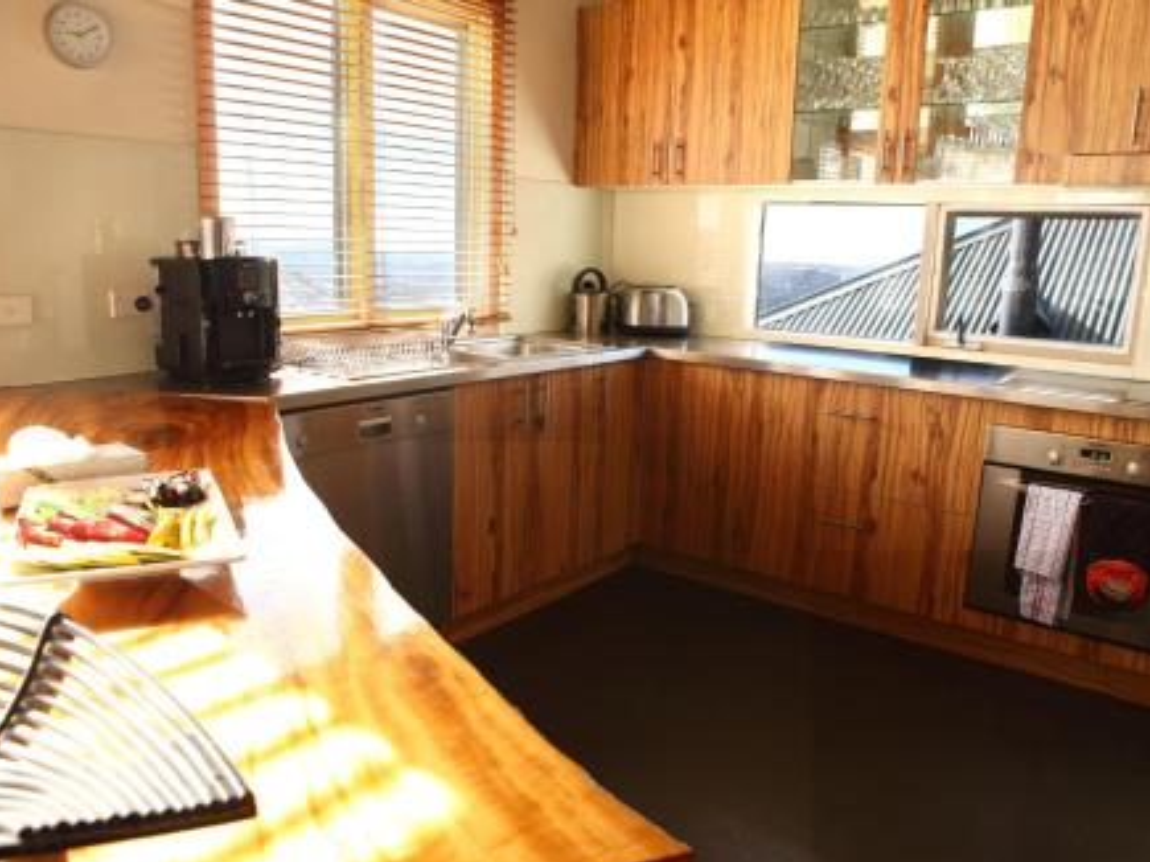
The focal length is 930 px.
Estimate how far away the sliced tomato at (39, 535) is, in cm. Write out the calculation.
Edge pixels: (16, 533), (63, 538)
Physical size ≈ 5.8 cm
Apparent size = √((63 − 16)² + (538 − 533)²) = 47 px
Depth = focal length × physical size / apparent size = 930 × 5.8 / 47 = 114.8 cm
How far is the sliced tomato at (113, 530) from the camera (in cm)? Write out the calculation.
Edge pixels: (76, 529), (150, 532)
Physical size ≈ 9.4 cm
Apparent size = √((150 − 76)² + (532 − 529)²) = 74 px
Depth = focal length × physical size / apparent size = 930 × 9.4 / 74 = 118.1 cm
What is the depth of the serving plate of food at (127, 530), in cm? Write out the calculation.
Edge pixels: (10, 540), (235, 520)
Physical size ≈ 28.7 cm
Apparent size = √((235 − 10)² + (540 − 520)²) = 226 px
Depth = focal length × physical size / apparent size = 930 × 28.7 / 226 = 118.1 cm
